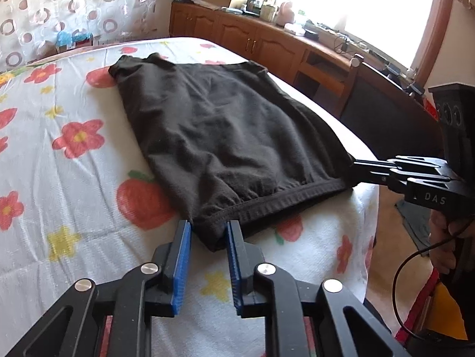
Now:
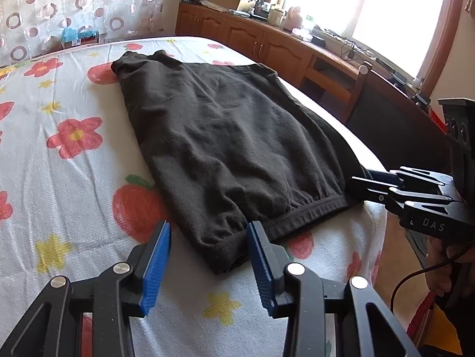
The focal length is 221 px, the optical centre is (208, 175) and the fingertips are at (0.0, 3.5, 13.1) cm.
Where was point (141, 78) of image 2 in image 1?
[137, 81]
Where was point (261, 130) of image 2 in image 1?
[251, 125]
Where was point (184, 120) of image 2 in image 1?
[178, 119]
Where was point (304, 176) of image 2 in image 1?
[292, 164]
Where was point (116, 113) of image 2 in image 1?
[116, 115]
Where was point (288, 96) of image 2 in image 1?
[277, 91]
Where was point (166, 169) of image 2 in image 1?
[163, 163]
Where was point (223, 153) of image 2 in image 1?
[214, 147]
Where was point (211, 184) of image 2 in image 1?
[205, 173]
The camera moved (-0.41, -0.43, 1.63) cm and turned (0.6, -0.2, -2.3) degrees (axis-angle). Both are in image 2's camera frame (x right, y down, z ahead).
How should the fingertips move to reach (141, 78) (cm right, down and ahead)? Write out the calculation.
Same point in image 1: (137, 81)
Lens distortion: too large to triangulate
Estimated depth ~ 21.0 cm
Right of the camera ~ -7.1 cm
Down from the camera ~ -10.3 cm
From the fingertips = (right, down, depth) - fingertips = (-7.1, -10.3, 21.0) - (0.0, 3.5, 13.1) = (-7.1, -13.8, 7.9) cm
Would the fingertips close on that exact spot? no
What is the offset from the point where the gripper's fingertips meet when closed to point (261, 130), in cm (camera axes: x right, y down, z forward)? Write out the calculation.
Same point in image 1: (251, 125)
Lens distortion: small
Corrected for the turn = (251, 125) rotated by (-0.6, 0.2, 2.3) degrees = (254, 129)
Parallax in x = 254 - 261 = -7 px, too small to triangulate
Estimated depth ~ 21.0 cm
Right of the camera ~ 5.2 cm
Down from the camera ~ -4.5 cm
From the fingertips = (right, down, depth) - fingertips = (5.2, -4.5, 21.0) - (0.0, 3.5, 13.1) = (5.2, -8.0, 7.9) cm
Would the fingertips close on that exact spot? no
